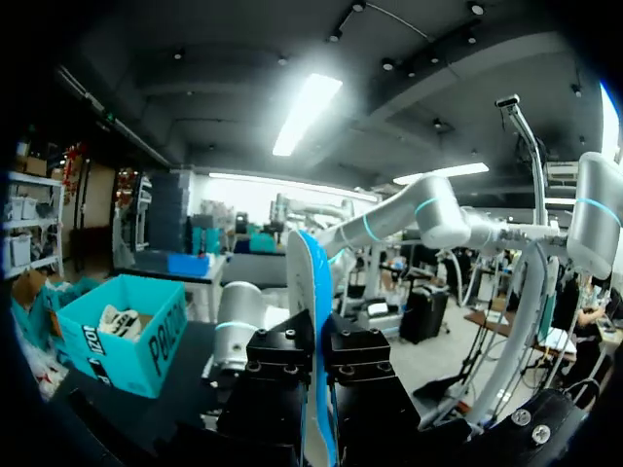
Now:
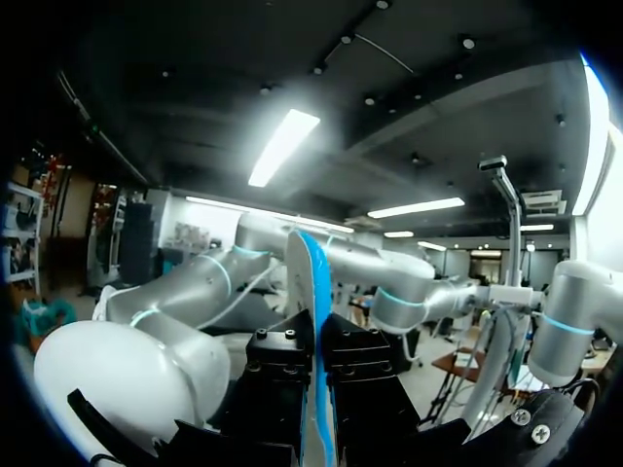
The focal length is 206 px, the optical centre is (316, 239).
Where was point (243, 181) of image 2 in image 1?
[266, 153]
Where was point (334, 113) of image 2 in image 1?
[354, 78]
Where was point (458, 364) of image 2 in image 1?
[489, 319]
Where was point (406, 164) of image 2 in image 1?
[429, 129]
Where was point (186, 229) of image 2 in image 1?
[211, 205]
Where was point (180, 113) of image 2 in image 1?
[198, 91]
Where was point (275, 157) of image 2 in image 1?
[299, 123]
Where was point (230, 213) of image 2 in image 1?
[254, 186]
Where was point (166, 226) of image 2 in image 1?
[191, 203]
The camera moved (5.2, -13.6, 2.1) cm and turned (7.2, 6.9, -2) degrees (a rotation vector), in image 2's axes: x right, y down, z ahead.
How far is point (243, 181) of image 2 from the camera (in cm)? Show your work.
Match in image 1: (266, 153)
Lens distortion: too large to triangulate
Depth by eye ≈ 436.8 cm
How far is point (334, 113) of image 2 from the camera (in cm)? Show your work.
Match in image 1: (354, 78)
Lens distortion: too large to triangulate
Depth by eye ≈ 218.6 cm
